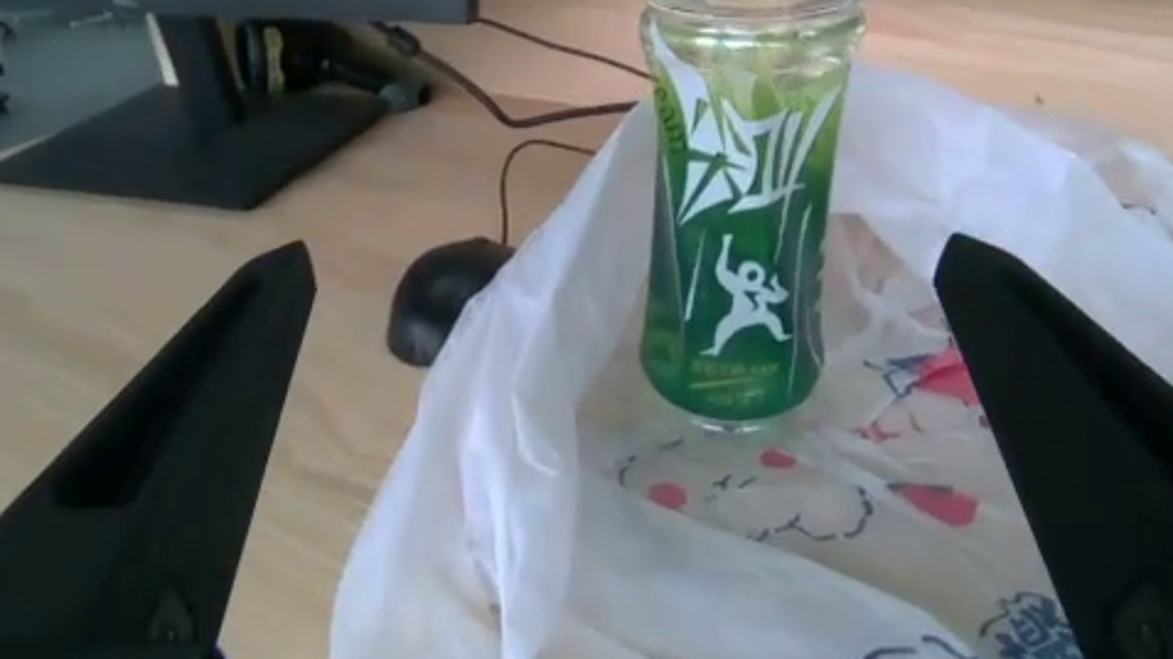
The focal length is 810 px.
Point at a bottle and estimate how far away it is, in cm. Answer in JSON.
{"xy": [753, 23], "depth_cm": 22.6}
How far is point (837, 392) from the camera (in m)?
0.337
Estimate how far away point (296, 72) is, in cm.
69.9
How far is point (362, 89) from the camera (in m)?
0.695
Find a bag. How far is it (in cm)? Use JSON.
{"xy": [601, 559], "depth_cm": 26.2}
